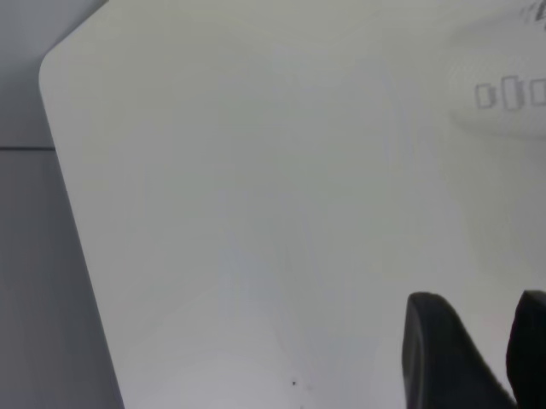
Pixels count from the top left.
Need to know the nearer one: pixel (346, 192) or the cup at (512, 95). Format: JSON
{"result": "cup at (512, 95)"}

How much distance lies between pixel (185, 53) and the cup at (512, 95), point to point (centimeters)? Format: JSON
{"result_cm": 27.1}

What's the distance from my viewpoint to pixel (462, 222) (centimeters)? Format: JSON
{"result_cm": 34.6}

